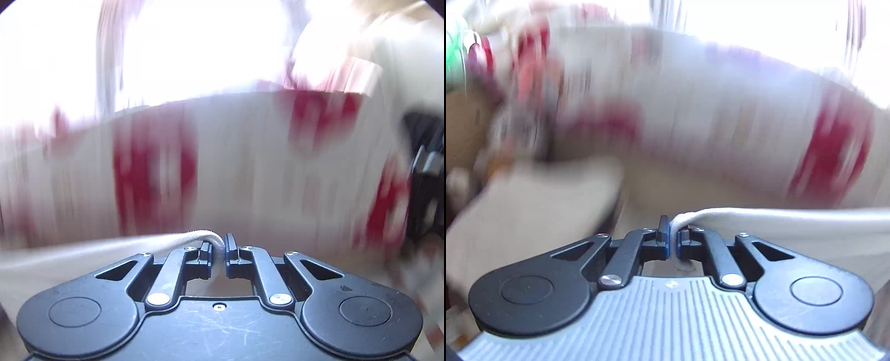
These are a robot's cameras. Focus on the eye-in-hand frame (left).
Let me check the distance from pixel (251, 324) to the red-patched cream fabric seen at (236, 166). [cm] 40.5 centimetres
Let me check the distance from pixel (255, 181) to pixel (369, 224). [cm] 35.5 centimetres
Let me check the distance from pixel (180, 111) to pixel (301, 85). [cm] 27.4 centimetres
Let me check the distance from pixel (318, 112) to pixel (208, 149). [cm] 26.3 centimetres
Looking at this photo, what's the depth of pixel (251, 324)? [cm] 4.7 centimetres
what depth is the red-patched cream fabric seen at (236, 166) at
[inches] 17.4 inches
